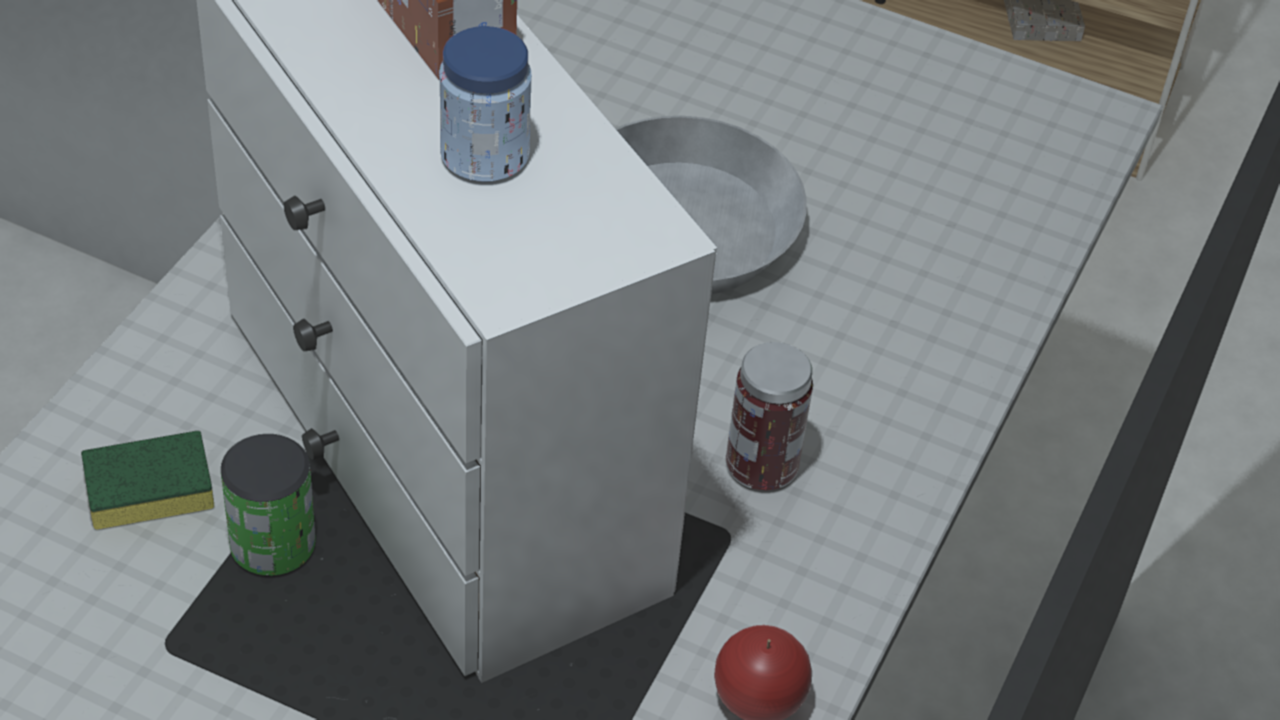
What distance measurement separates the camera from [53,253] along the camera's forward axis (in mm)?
3342

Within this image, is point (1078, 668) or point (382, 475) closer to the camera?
point (382, 475)

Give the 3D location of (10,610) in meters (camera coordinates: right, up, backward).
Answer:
(-0.532, -0.212, -1.866)

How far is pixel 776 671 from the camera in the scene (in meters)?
1.787

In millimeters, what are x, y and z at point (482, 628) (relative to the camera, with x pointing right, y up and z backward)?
(-127, -217, -1786)

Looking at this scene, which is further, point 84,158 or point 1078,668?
point 84,158

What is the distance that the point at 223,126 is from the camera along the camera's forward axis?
1.890m

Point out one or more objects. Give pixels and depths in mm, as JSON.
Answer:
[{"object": "sponge", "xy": [147, 479], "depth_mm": 1930}, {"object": "jar", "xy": [769, 416], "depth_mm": 1923}]

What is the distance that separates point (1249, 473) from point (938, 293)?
1182mm

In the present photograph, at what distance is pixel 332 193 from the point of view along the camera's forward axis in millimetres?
1686

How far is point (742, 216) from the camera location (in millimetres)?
2241

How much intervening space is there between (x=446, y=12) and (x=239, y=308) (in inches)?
19.80

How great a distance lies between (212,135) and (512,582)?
492 mm

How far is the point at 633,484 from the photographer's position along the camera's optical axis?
5.776ft

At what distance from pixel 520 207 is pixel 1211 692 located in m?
1.647

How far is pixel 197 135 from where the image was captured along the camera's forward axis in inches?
119.28

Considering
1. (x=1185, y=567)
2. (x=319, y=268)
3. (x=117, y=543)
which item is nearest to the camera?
(x=319, y=268)

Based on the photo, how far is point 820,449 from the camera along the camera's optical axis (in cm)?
204.2
